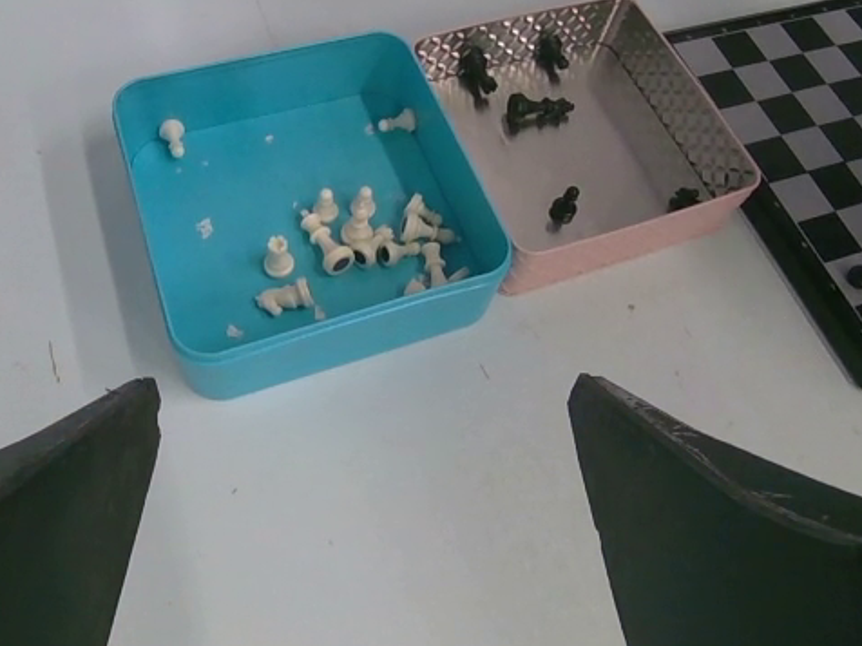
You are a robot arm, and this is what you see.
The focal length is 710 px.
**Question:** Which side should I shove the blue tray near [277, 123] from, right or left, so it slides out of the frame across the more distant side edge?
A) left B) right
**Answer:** A)

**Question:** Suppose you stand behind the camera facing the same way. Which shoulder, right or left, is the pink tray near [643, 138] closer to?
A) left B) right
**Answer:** B)

